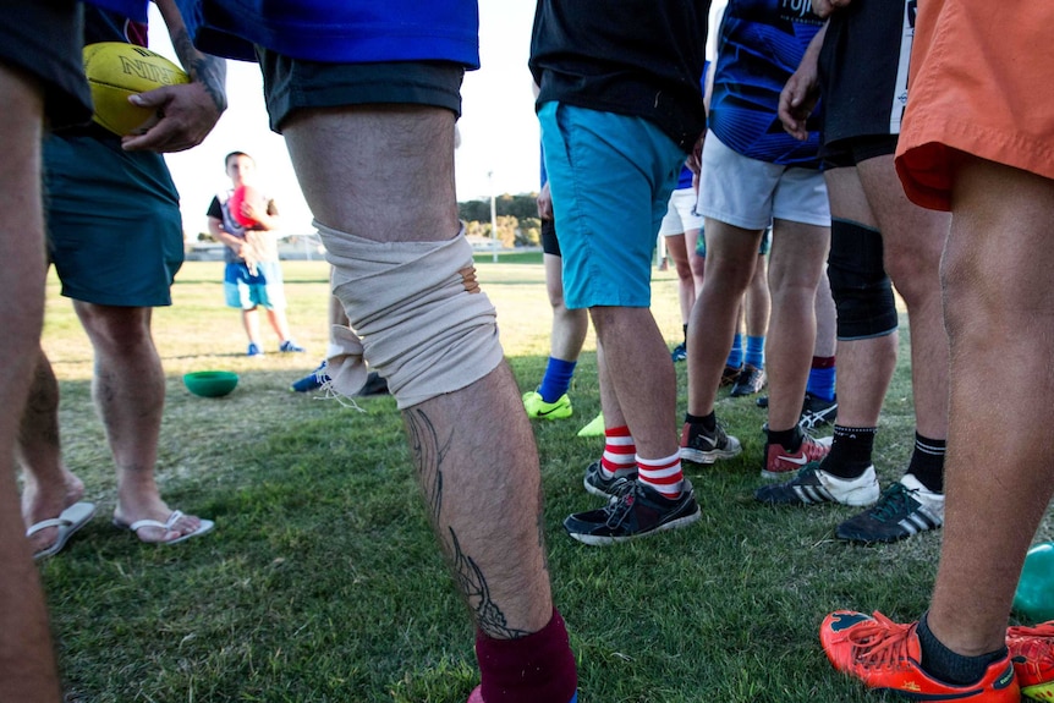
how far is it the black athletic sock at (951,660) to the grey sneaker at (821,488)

Somewhere around 0.71 m.

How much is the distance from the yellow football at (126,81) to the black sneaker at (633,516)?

1.29 m

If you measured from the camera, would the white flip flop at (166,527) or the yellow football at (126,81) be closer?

It looks like the yellow football is nearer.

